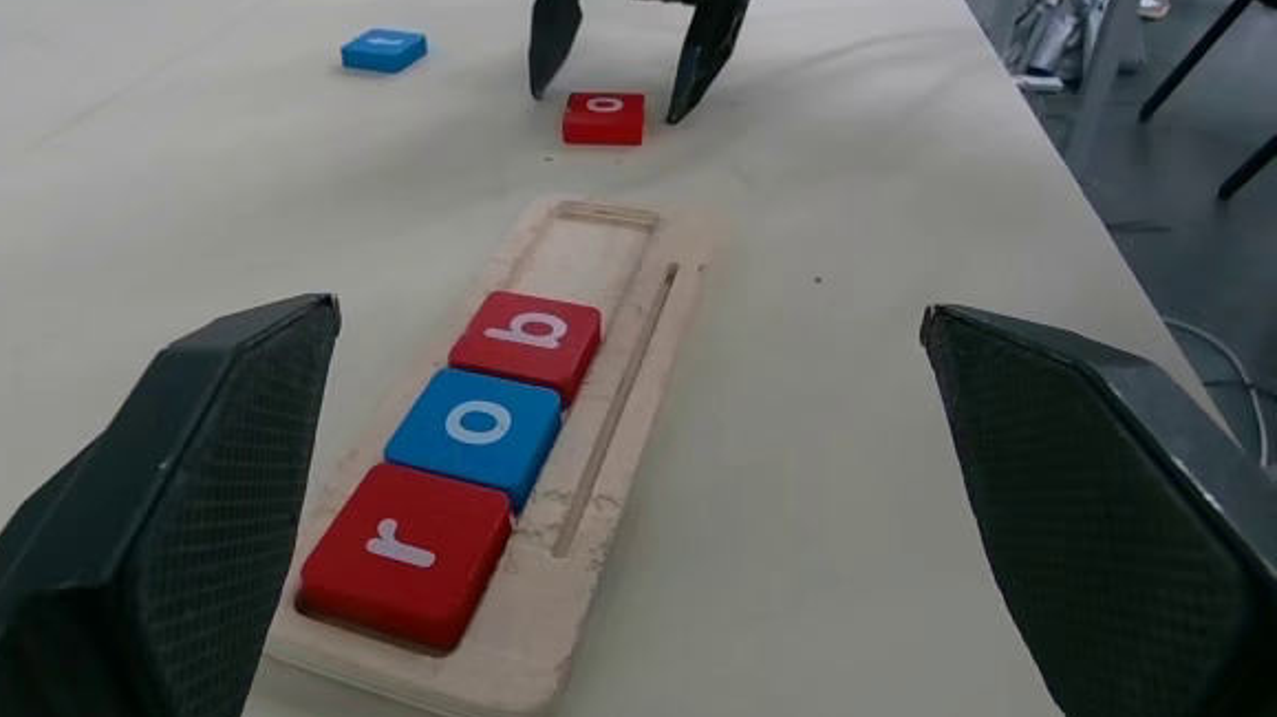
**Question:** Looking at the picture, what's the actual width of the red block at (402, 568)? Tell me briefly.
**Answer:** Approximately 3.0cm.

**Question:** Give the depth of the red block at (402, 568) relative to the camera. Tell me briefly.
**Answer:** I'd estimate 14.2cm.

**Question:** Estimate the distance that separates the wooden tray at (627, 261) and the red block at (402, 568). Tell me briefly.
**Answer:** They're about 12.2cm apart.

